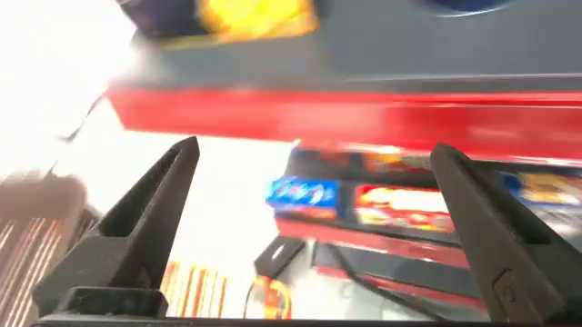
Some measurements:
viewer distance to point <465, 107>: 6.4in.
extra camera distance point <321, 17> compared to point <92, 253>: 5.6in.
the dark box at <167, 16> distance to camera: 9.1in.
